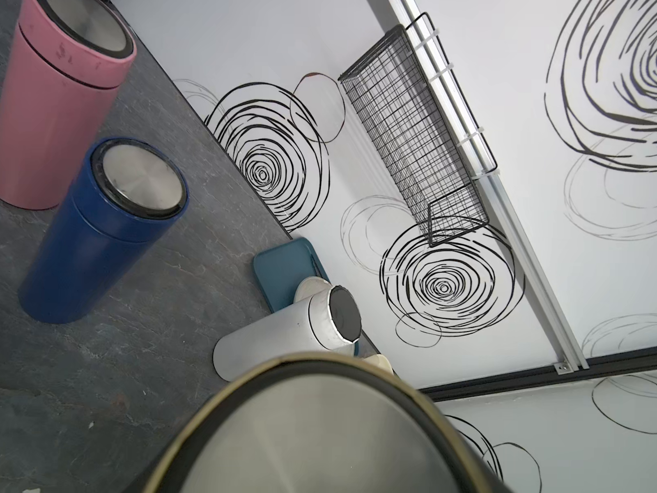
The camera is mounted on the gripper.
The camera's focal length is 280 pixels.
Prompt: For this image, determine the depth of the point at 214,191. In centimetres, please. Number only.
Response: 53.3

Prompt: The point at 590,278 is it farther from camera than the point at 473,69?
Response: yes

Prompt: What's the distance to the point at 535,175 from the camera position? In centimetres, please. Number only.
Response: 51.3

Prompt: From where this photo was taken, how far away is the point at 354,100? In centimetres, please. Number only.
Response: 53.1

Prompt: Can you tell how far the point at 475,429 is from the camera? In centimetres, please. Number only.
Response: 71.8

Prompt: Using depth, how far is the point at 473,69 from the point at 535,175? In centimetres, please. Number only.
Response: 21.0

